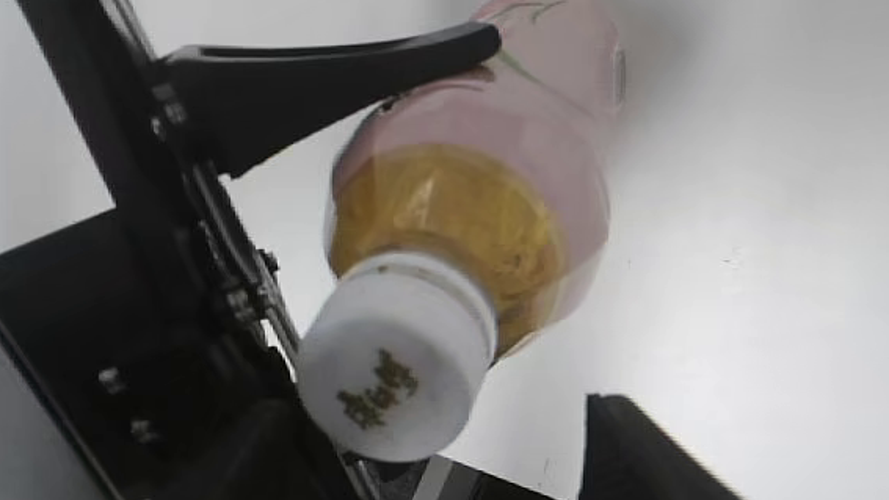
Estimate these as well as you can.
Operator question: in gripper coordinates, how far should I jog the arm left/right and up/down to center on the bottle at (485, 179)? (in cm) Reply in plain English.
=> Shift 0.9 centimetres right and 3.5 centimetres up.
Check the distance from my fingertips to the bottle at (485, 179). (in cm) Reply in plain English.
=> Around 4.9 centimetres to the bottle at (485, 179).
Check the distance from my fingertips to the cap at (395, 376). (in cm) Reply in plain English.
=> Around 1.6 centimetres to the cap at (395, 376).
